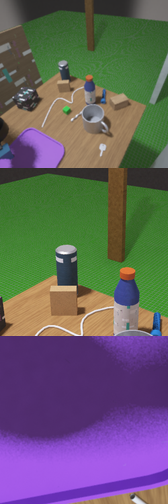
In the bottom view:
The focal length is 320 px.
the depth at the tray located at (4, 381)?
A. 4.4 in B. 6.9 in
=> B.
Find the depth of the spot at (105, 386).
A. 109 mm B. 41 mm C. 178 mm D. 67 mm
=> C.
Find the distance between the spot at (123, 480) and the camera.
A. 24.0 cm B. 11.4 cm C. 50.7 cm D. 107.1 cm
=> A.
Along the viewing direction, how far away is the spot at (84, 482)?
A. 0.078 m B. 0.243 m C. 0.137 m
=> B.
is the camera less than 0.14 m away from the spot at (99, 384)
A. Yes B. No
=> B.
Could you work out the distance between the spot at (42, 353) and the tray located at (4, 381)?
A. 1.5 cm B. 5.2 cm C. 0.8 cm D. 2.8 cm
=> D.
